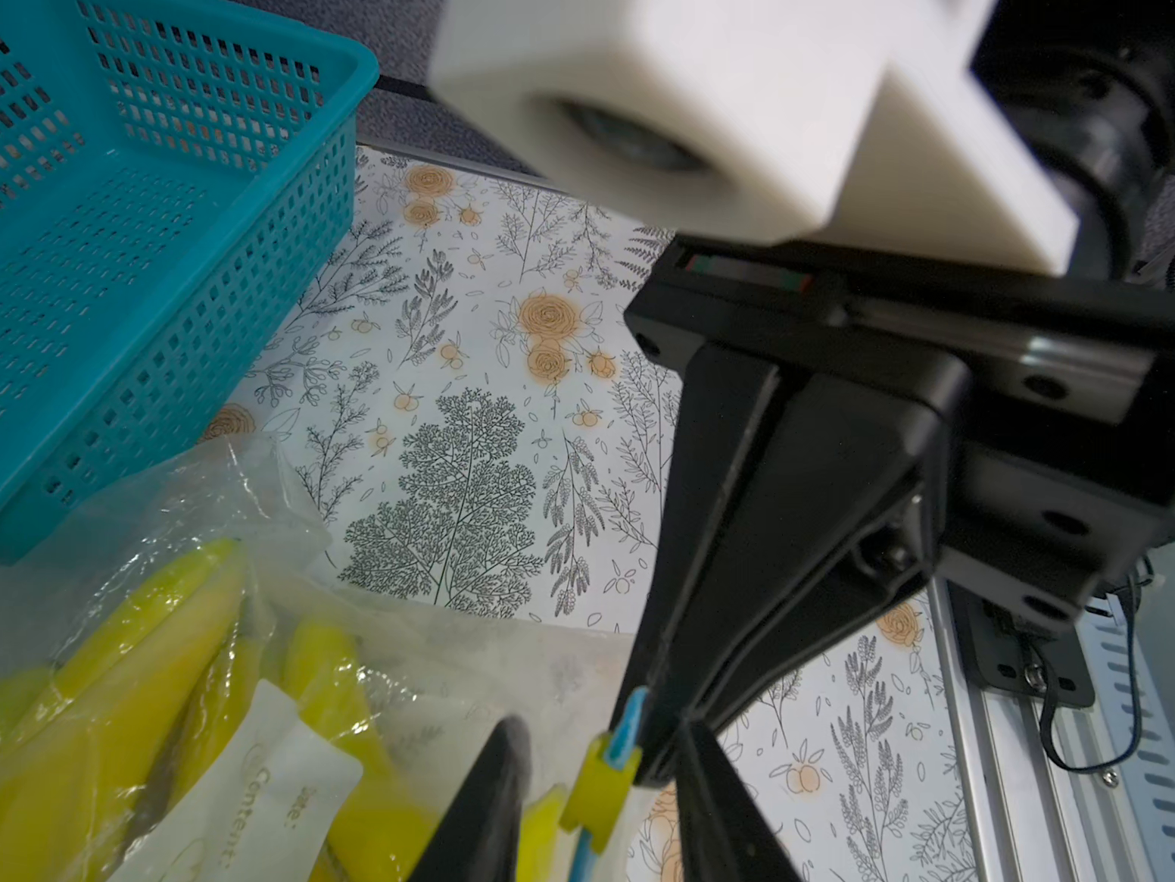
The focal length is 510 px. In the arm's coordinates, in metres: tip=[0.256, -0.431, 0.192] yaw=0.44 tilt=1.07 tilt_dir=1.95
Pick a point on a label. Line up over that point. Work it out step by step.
Label: pixel (178, 873)
Spot straight below the gripper: (592, 740)
Gap right in the picture ≈ -0.117 m
Gap up in the picture ≈ -0.023 m
Picture right, in the arm's axes = (cos(yaw), sin(yaw)) = (cos(0.44), sin(0.44)) = (0.905, 0.426)
Picture up, in the arm's axes = (-sin(yaw), cos(yaw)) = (-0.426, 0.905)
Move = gap right · picture right + gap up · picture up = -0.117 · (0.905, 0.426) + (-0.023) · (-0.426, 0.905) = (-0.096, -0.071) m
Goal = tip + move = (0.256, -0.431) + (-0.096, -0.071) = (0.160, -0.502) m
Length of the move = √((-0.096)² + (-0.071)²) = 0.119 m
Already lined up (within 0.02 m)? 0.119 ≥ 0.02, so no
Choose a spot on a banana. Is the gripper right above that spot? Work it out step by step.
Banana: pixel (47, 812)
Spot straight below the gripper: (592, 740)
Gap right in the picture ≈ -0.164 m
Gap up in the picture ≈ -0.009 m
Picture right, in the arm's axes = (cos(yaw), sin(yaw)) = (cos(0.44), sin(0.44)) = (0.905, 0.426)
Picture up, in the arm's axes = (-sin(yaw), cos(yaw)) = (-0.426, 0.905)
Move = gap right · picture right + gap up · picture up = -0.164 · (0.905, 0.426) + (-0.009) · (-0.426, 0.905) = (-0.145, -0.078) m
Goal = tip + move = (0.256, -0.431) + (-0.145, -0.078) = (0.111, -0.509) m
Length of the move = √((-0.145)² + (-0.078)²) = 0.165 m
Lined up (within 0.02 m)? 0.165 ≥ 0.02, so no
